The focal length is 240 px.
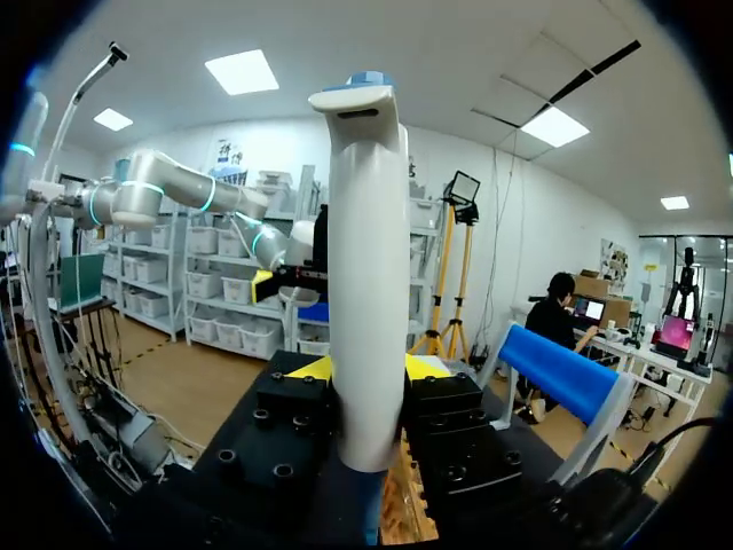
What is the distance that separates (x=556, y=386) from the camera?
230 mm

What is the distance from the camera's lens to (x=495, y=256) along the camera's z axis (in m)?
2.534

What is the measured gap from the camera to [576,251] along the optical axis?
102.51 inches

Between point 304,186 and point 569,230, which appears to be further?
point 569,230

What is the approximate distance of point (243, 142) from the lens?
230.3 centimetres

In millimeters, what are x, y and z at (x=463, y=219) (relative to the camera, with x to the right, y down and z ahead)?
(859, -456, 2116)

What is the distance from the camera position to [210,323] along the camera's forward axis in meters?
1.835

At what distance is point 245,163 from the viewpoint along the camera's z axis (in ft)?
7.615

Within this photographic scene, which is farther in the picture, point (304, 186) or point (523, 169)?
point (523, 169)

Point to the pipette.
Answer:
(367, 287)

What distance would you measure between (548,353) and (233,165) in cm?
307.7

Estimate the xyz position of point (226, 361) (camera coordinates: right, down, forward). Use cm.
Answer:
(-133.4, 85.7, 181.4)

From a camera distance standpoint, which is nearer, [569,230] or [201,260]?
[201,260]

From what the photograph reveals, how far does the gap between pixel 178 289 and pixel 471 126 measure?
3.659 metres

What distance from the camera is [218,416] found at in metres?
1.107

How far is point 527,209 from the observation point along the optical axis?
2.534m

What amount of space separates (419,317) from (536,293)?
1.695 m

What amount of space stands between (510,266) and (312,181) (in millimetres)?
2367
